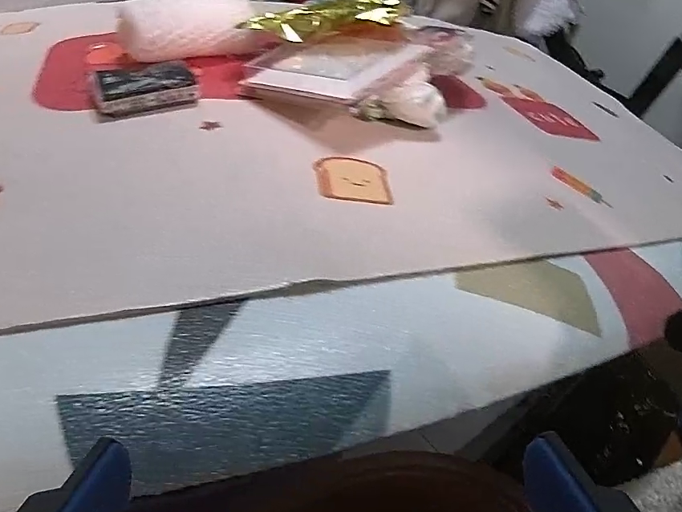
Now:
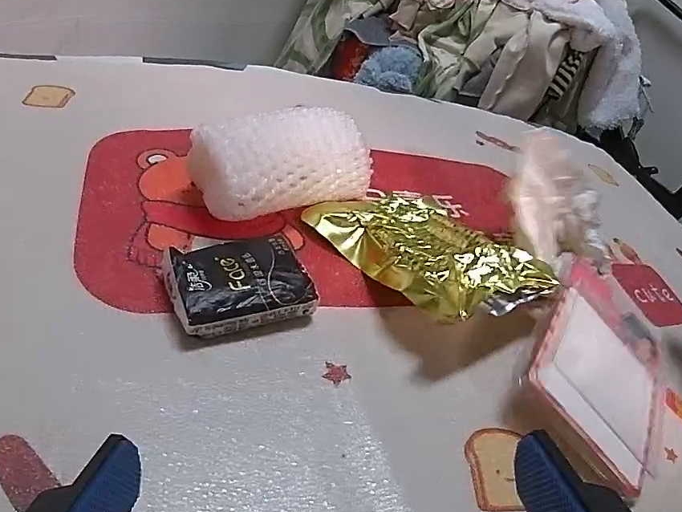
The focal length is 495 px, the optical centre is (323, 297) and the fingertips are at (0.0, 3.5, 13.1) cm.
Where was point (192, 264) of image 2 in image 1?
[108, 74]
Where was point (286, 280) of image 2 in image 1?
[175, 74]
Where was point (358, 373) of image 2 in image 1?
[229, 126]
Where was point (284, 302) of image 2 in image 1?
[173, 85]
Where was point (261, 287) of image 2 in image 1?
[157, 79]
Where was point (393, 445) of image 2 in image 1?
[251, 159]
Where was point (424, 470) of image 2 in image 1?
[275, 173]
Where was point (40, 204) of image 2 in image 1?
[10, 75]
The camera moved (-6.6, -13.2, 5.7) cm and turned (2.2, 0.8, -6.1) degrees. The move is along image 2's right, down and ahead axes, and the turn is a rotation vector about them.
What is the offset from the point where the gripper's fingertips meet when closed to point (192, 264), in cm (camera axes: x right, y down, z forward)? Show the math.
Same point in image 1: (108, 74)
Lens distortion: too large to triangulate
Estimated depth ≈ 22.1 cm
Right of the camera ≈ -6.0 cm
Down from the camera ≈ -1.5 cm
Offset = (right, down, depth) − fingertips = (-6.0, -1.5, 22.1) − (0.0, 3.5, 13.1) = (-6.0, -5.0, 9.0) cm
Would closing now pinch that exact spot? no
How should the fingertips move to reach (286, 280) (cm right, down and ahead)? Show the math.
Same point in image 1: (175, 74)
Lens distortion: too large to triangulate
Estimated depth ≈ 23.0 cm
Right of the camera = (x − centre x) × depth ÷ focal length = (286 − 323) × 23.0 ÷ 495 = -1.7 cm
Down from the camera = (y − centre y) × depth ÷ focal length = (280 − 297) × 23.0 ÷ 495 = -0.8 cm
Offset = (right, down, depth) − fingertips = (-1.7, -0.8, 23.0) − (0.0, 3.5, 13.1) = (-1.7, -4.3, 9.9) cm
Would closing now pinch that exact spot? no
